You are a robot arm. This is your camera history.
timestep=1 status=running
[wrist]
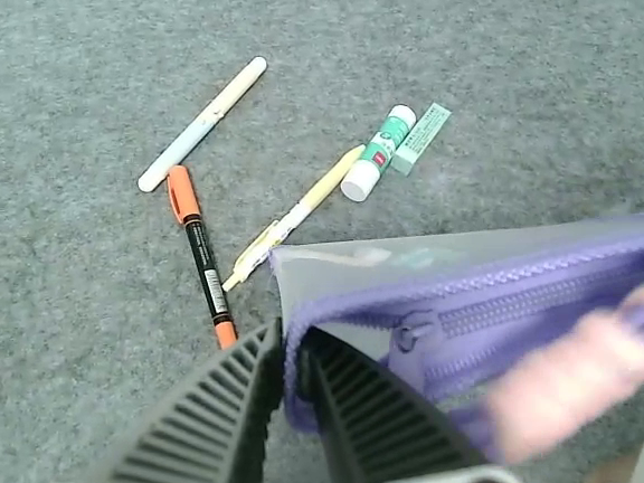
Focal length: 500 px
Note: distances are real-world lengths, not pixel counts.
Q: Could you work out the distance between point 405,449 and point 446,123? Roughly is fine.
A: 13 in.
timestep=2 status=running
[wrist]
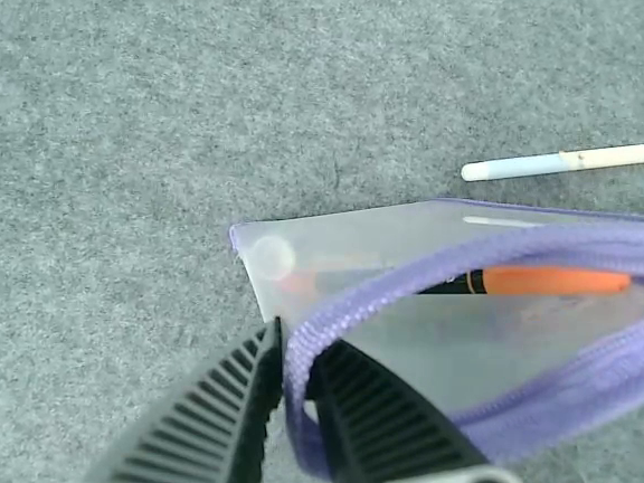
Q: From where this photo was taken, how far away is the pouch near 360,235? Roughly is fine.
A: 12 in.
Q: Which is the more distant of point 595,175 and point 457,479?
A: Point 595,175.
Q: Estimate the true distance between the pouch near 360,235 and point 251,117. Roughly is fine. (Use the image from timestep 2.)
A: 4 in.
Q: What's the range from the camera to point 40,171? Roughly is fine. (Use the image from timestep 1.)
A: 13 in.
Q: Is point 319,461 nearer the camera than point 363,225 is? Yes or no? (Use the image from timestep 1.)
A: Yes.
